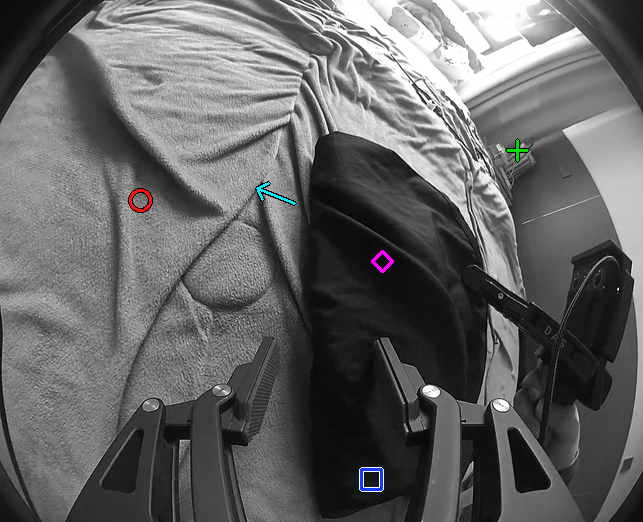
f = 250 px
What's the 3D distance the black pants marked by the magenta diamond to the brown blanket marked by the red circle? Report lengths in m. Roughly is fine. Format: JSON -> {"result_m": 0.14}
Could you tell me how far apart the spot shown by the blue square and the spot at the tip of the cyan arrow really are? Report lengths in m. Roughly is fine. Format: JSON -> {"result_m": 0.19}
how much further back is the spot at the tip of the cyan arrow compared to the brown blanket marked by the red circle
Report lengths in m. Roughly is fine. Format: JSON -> {"result_m": 0.05}
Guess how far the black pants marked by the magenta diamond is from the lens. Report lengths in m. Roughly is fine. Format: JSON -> {"result_m": 0.14}
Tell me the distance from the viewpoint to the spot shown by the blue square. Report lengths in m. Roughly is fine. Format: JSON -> {"result_m": 0.10}
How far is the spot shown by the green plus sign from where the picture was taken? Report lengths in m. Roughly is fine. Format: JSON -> {"result_m": 1.13}
